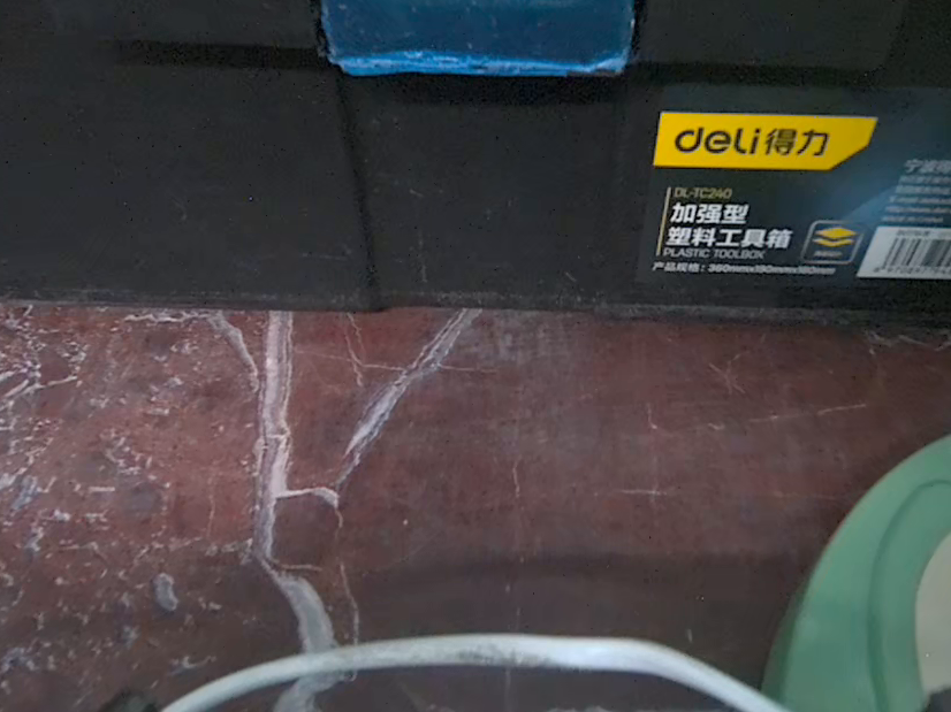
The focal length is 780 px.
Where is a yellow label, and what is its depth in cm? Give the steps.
Pixel: (698, 137)
Edge pixels: (658, 139), (867, 144)
Apparent size = √((867 - 658)² + (144 - 139)²) = 209 px
True size ≈ 5.3 cm
Depth = focal length · true size / apparent size = 780 · 5.3 / 209 = 19.8 cm
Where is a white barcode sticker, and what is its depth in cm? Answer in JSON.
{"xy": [913, 252], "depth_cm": 22.4}
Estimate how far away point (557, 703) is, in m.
0.181
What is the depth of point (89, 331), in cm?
24.7
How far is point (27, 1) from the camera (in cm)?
16.4
